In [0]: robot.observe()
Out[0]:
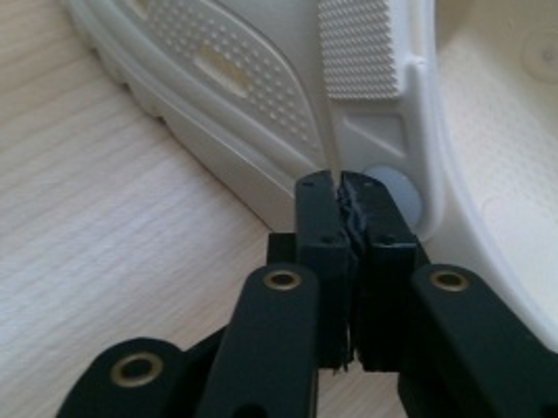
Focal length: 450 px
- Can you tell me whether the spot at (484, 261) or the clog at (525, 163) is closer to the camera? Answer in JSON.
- {"estimate": "spot at (484, 261)"}
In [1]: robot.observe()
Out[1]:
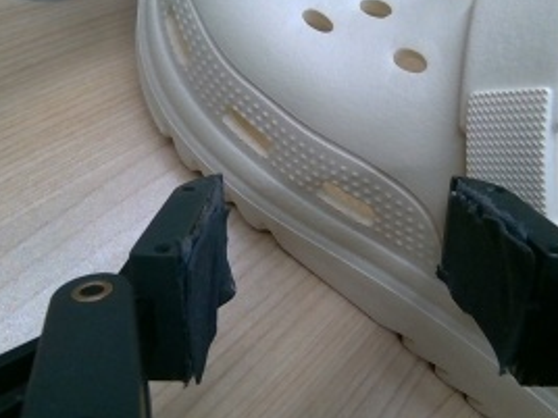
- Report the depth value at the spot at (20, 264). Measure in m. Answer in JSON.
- {"estimate_m": 0.138}
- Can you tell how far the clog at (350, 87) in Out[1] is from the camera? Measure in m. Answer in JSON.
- {"estimate_m": 0.117}
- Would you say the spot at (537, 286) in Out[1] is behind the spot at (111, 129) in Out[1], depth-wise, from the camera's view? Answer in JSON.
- {"estimate": false}
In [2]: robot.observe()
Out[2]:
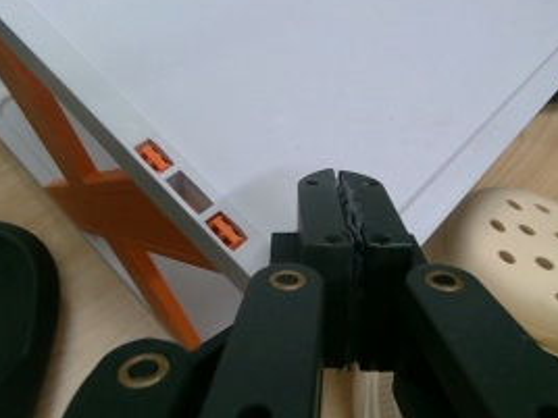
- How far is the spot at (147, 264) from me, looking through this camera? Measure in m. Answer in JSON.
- {"estimate_m": 0.200}
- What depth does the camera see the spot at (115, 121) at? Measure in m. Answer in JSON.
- {"estimate_m": 0.113}
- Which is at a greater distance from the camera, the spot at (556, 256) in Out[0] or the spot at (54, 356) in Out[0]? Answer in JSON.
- {"estimate": "spot at (556, 256) in Out[0]"}
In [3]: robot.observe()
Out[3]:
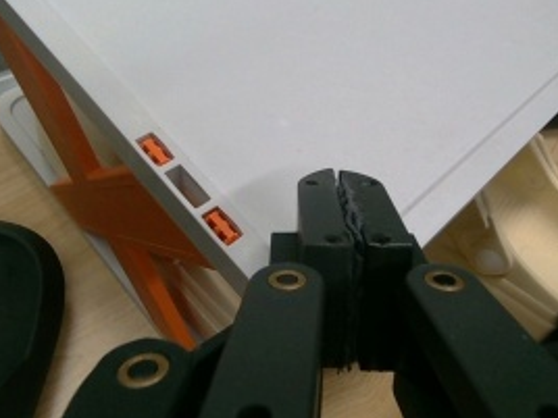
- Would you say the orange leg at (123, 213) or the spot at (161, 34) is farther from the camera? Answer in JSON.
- {"estimate": "orange leg at (123, 213)"}
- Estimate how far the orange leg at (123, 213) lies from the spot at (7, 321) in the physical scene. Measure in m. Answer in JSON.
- {"estimate_m": 0.109}
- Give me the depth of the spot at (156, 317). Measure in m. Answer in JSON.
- {"estimate_m": 0.232}
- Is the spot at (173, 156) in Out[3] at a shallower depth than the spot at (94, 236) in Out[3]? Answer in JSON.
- {"estimate": true}
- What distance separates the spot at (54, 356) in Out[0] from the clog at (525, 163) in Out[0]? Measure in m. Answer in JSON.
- {"estimate_m": 0.165}
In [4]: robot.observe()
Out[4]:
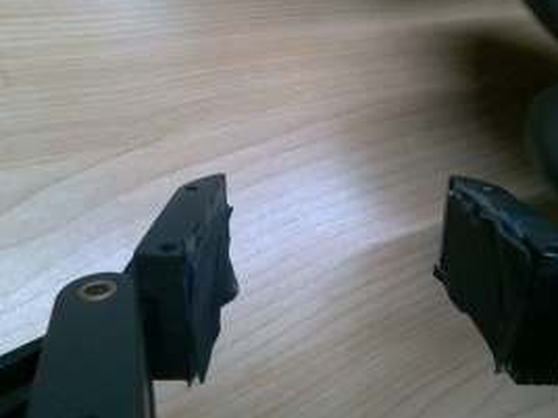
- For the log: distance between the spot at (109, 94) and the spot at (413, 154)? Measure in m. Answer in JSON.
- {"estimate_m": 0.123}
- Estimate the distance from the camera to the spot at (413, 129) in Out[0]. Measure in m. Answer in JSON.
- {"estimate_m": 0.078}
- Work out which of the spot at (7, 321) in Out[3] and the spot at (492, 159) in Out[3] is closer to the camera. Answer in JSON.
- {"estimate": "spot at (492, 159) in Out[3]"}
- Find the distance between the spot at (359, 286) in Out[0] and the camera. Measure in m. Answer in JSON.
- {"estimate_m": 0.079}
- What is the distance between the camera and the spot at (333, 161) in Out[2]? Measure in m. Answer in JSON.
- {"estimate_m": 0.118}
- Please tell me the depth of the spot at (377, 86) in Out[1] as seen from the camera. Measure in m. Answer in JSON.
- {"estimate_m": 0.114}
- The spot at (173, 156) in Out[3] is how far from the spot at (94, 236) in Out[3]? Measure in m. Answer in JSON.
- {"estimate_m": 0.180}
